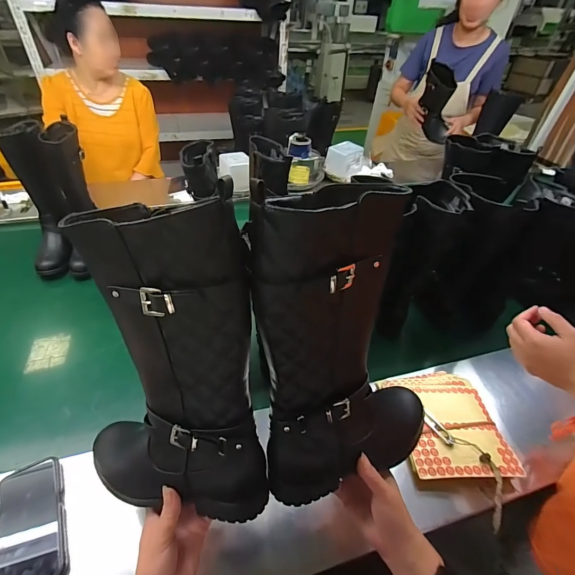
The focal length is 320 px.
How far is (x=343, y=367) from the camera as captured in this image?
0.344 m

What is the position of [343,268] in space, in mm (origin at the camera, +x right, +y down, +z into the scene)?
(45, -15, 268)

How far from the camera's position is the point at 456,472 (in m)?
0.503

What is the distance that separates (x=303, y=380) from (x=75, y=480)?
1.429 ft

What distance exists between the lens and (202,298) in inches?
9.90

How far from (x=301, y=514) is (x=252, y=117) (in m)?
1.585

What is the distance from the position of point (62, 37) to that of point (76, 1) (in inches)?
5.27

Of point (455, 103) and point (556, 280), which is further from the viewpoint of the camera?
point (455, 103)

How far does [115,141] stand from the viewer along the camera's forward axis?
1320 mm

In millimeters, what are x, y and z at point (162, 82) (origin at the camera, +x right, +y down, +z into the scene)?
(-793, -1281, 2003)

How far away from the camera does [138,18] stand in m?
1.784

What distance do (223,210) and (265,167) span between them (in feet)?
1.556

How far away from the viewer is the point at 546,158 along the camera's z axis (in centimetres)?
165.6

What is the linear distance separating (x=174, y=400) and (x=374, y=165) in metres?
1.418

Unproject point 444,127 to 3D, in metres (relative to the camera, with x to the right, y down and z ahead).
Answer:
(0.694, -0.711, 1.485)

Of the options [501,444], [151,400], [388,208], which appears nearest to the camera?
[388,208]

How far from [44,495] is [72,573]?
11.3cm

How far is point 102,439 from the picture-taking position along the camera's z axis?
1.299 feet

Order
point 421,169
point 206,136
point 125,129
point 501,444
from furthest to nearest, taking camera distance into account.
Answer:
point 206,136, point 421,169, point 125,129, point 501,444

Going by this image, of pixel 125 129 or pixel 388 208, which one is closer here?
pixel 388 208

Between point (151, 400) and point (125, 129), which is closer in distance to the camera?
point (151, 400)

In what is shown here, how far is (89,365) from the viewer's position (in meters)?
0.607

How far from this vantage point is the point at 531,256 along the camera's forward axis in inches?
32.36
